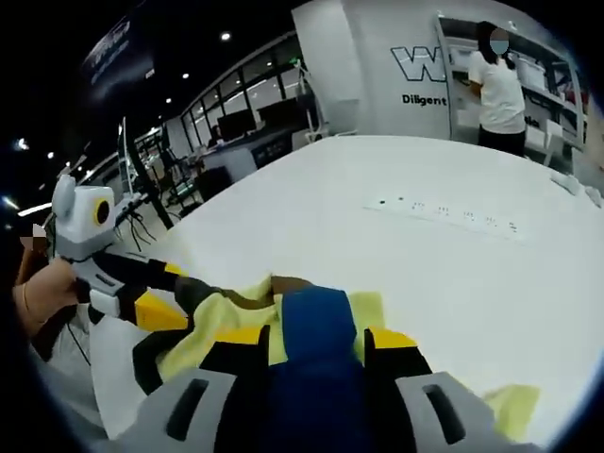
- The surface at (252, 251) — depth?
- 28.2 cm.
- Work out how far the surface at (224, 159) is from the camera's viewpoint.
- 207.6 cm.
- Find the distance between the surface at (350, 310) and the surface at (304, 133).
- 239.8 cm.
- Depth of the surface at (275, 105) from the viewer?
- 276.6 cm.
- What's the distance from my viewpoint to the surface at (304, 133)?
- 215.7 cm.
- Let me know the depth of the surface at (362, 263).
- 21.8 cm.
